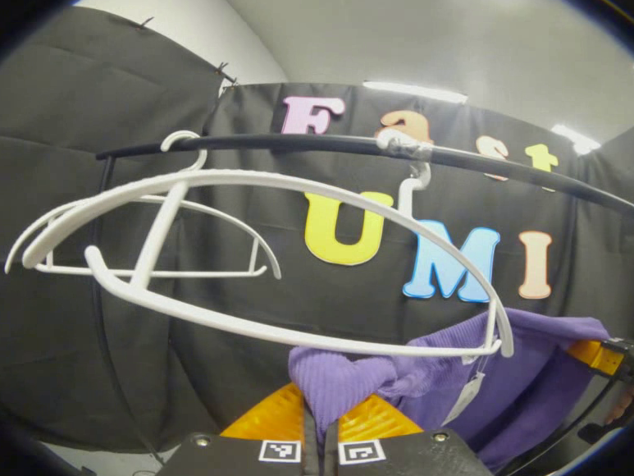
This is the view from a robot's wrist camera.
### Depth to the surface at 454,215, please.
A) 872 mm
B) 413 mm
A

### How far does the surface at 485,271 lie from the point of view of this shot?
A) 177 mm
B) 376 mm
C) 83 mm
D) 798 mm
D

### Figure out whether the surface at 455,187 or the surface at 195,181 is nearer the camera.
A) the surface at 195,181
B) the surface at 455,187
A

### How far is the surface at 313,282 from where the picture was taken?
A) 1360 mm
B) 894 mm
B

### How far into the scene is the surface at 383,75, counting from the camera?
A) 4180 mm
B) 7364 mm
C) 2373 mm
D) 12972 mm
C

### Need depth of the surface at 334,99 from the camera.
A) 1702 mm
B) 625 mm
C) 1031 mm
C

